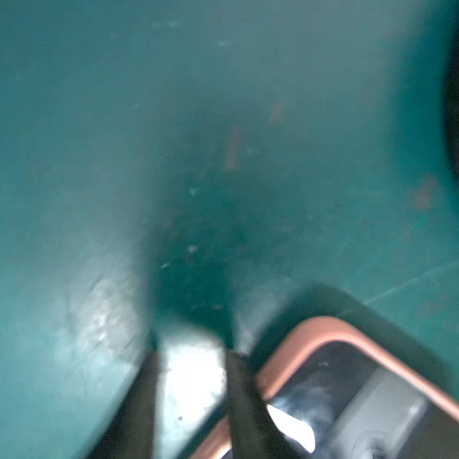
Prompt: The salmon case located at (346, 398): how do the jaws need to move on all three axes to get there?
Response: 54 millimetres right, then 5 millimetres down, then 8 millimetres back

